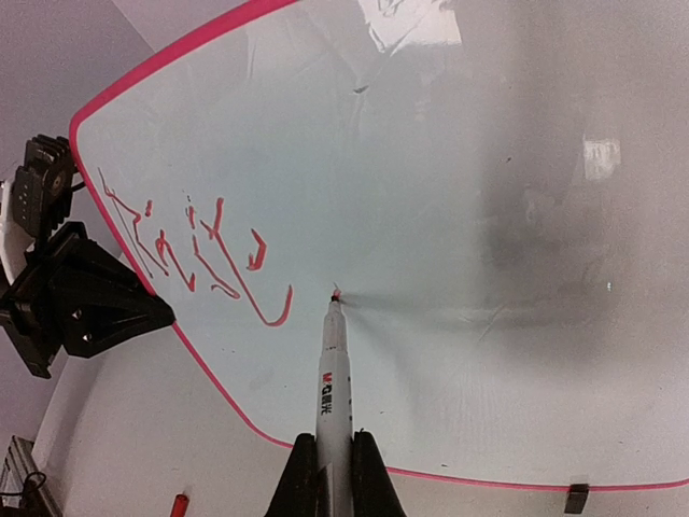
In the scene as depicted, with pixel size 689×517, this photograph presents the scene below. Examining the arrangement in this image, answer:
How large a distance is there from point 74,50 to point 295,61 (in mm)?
628

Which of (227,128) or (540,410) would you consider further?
(540,410)

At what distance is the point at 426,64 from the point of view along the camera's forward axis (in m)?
0.09

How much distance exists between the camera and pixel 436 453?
210 mm

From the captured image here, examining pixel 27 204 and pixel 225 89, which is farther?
pixel 27 204

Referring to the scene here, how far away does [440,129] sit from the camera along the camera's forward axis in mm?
100

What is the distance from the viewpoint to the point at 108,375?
45.0 cm

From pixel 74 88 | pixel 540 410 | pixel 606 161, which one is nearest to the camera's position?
pixel 606 161

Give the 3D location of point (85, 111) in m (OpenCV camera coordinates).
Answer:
(-0.119, -0.070, 0.138)

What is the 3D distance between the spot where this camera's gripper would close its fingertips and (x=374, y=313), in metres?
0.07

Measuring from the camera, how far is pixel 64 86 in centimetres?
45.5

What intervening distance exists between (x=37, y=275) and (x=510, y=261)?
0.25 m

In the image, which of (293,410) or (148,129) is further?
(293,410)

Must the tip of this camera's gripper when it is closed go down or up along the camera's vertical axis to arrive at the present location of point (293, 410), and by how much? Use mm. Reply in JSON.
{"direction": "down", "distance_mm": 52}

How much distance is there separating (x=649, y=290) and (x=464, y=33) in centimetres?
10.8

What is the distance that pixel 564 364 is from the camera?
134mm

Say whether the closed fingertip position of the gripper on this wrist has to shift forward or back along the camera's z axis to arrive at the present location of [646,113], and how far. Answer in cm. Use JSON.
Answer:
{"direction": "back", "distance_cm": 2.0}

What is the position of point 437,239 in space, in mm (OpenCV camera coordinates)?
(34, -7, 123)

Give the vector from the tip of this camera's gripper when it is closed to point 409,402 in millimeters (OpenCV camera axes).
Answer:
(36, 24, 90)

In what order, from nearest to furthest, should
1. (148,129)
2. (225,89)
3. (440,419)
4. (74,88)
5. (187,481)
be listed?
(225,89) < (148,129) < (440,419) < (187,481) < (74,88)

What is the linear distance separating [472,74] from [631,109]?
0.157 feet

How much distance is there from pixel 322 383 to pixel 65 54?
0.67 m

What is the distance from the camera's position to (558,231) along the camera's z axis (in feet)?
0.34

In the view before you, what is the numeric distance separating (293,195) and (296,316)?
0.210 ft

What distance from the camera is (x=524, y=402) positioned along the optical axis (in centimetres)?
15.5

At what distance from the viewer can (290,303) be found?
168 mm

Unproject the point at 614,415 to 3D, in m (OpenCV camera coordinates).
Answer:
(0.140, 0.079, 0.139)
